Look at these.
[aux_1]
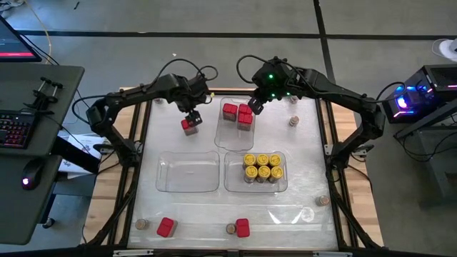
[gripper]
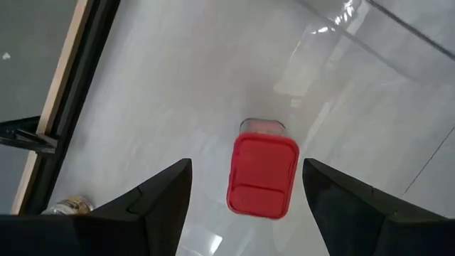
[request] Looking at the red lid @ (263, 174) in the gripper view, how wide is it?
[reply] ~1.8 inches
